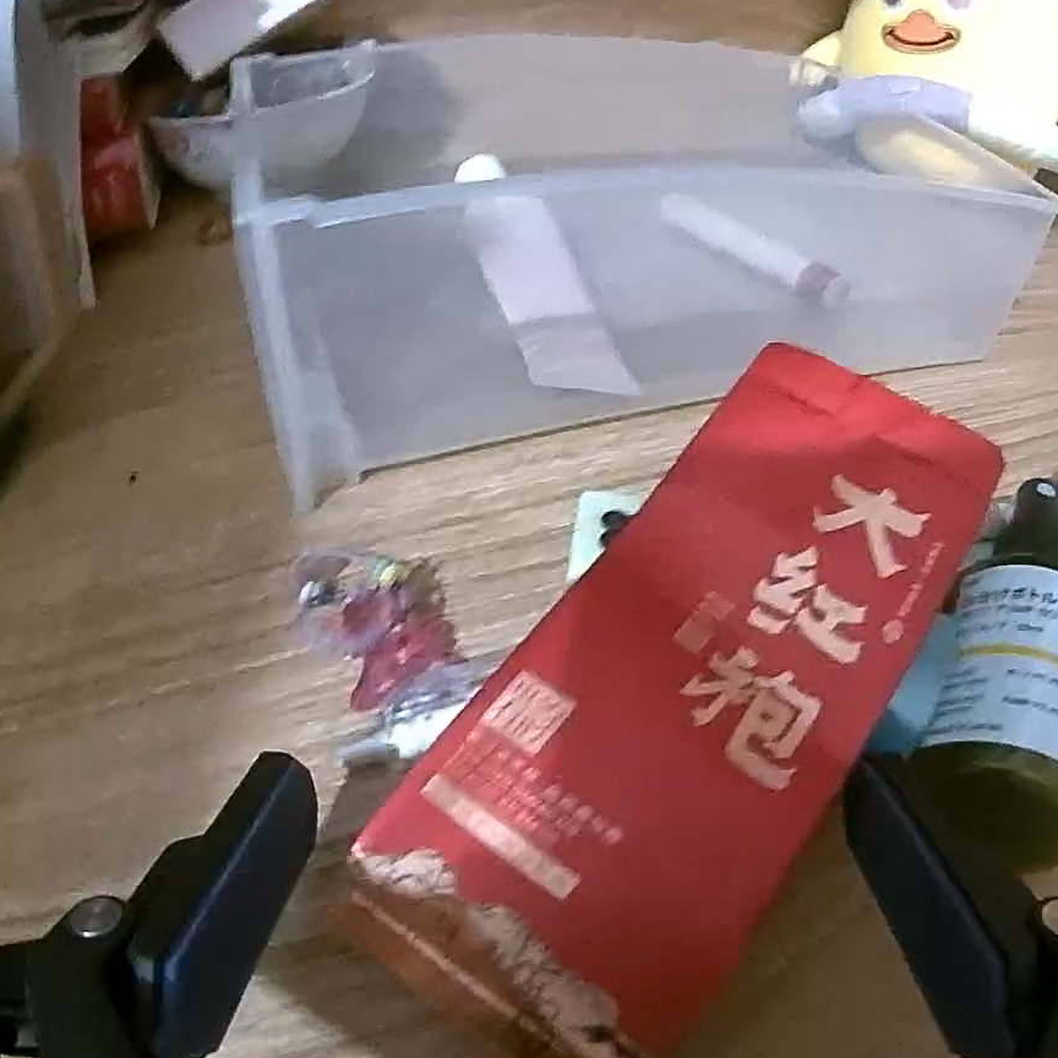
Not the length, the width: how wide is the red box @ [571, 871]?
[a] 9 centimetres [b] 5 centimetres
b

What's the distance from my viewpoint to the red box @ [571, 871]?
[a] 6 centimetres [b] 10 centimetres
b

